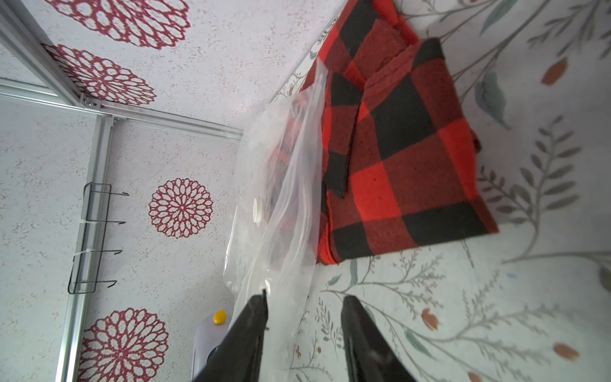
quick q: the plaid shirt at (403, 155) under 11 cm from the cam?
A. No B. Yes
A
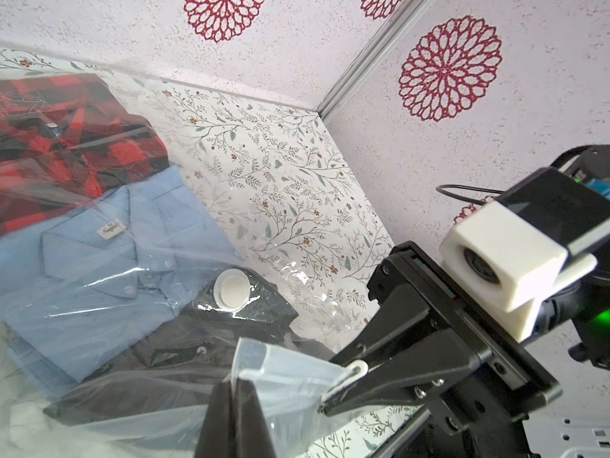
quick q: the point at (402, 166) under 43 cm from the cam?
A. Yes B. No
B
